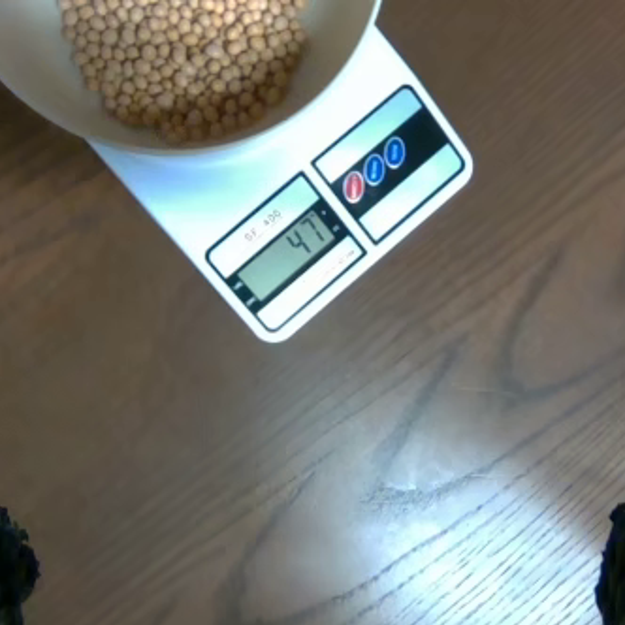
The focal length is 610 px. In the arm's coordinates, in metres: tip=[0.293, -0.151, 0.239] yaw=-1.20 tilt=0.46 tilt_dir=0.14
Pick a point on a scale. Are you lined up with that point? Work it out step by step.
Scale: pixel (411, 189)
Going straight down, the gripper lands at: (267, 396)
Offset right in the picture ~ 0.075 m
Offset up in the picture ~ 0.113 m
Picture right, in the arm's axes = (cos(yaw), sin(yaw)) = (cos(-1.20), sin(-1.20)) = (0.362, -0.932)
Picture up, in the arm's axes = (-sin(yaw), cos(yaw)) = (0.932, 0.362)
Move = offset right * picture right + offset up * picture up = 0.075 * (0.362, -0.932) + 0.113 * (0.932, 0.362) = (0.132, -0.029) m
New position = tip + move = (0.293, -0.151) + (0.132, -0.029) = (0.425, -0.180) m
Length of the move = sqrt(0.132**2 + (-0.029)**2) = 0.135 m
Lined up (within 0.02 m)? 0.135 >= 0.02, so no
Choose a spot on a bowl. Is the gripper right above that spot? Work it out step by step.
Bowl: pixel (36, 95)
Going straight down, the gripper lands at: (267, 396)
Offset right in the picture ~ -0.093 m
Offset up in the picture ~ 0.125 m
Picture right, in the arm's axes = (cos(yaw), sin(yaw)) = (cos(-1.20), sin(-1.20)) = (0.362, -0.932)
Picture up, in the arm's axes = (-sin(yaw), cos(yaw)) = (0.932, 0.362)
Move = offset right * picture right + offset up * picture up = -0.093 * (0.362, -0.932) + 0.125 * (0.932, 0.362) = (0.083, 0.132) m
New position = tip + move = (0.293, -0.151) + (0.083, 0.132) = (0.376, -0.019) m
Length of the move = sqrt(0.083**2 + 0.132**2) = 0.156 m
Lined up (within 0.02 m)? 0.156 >= 0.02, so no
